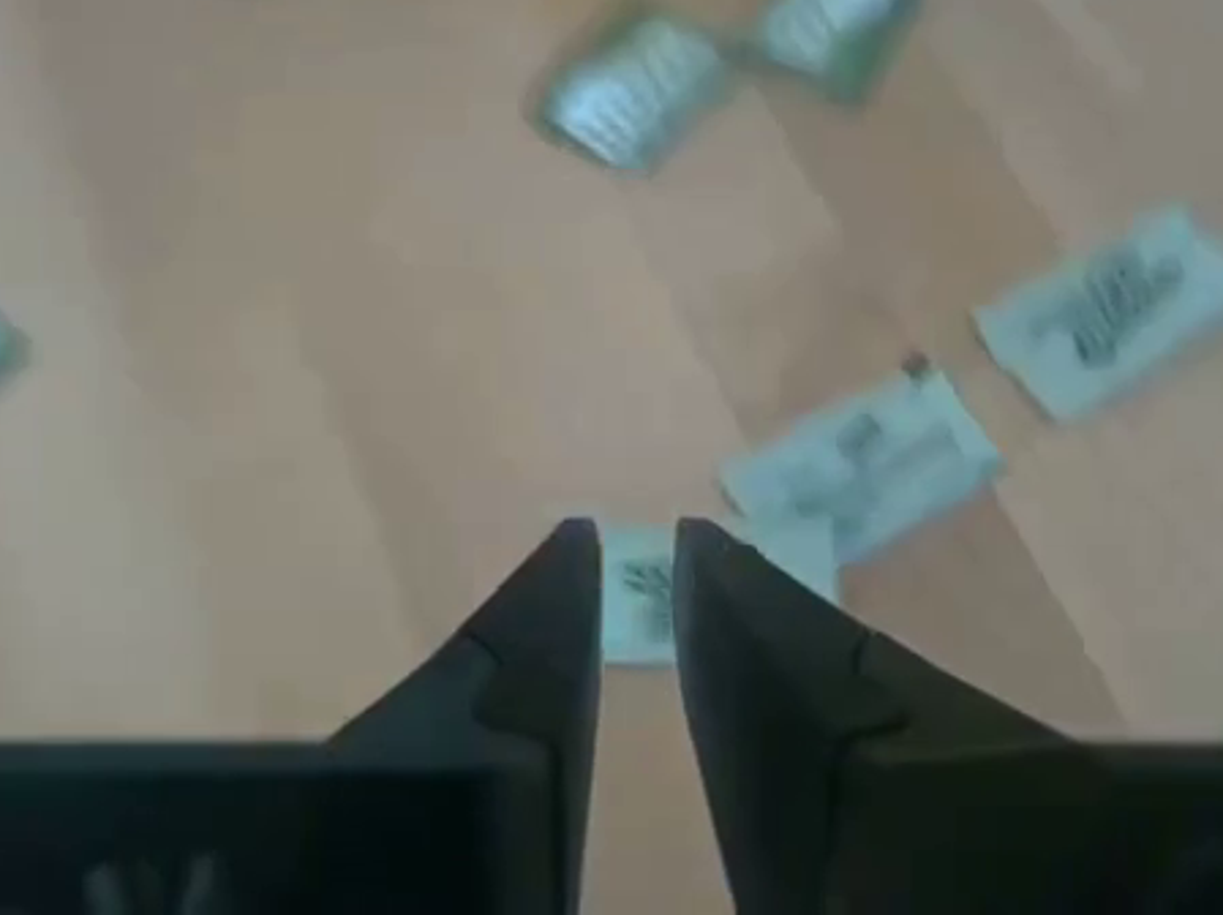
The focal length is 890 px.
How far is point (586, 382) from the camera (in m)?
0.223
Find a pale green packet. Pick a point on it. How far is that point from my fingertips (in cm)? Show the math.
Where the fingertips would meet: at (644, 575), depth ≈ 10.9 cm
Pale green packet: at (1085, 330), depth ≈ 21.2 cm
Ahead = object depth - fingertip depth = 21.2 - 10.9 = 10.3 cm
Right of the fingertips ≈ 11.7 cm
Down from the fingertips ≈ -4.1 cm
Straight-line distance = √(ahead² + right² + down²) = √(10.3² + 11.7² + (-4.1)²) = 16.1 cm
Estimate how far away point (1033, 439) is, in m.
0.207
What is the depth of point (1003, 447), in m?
0.207
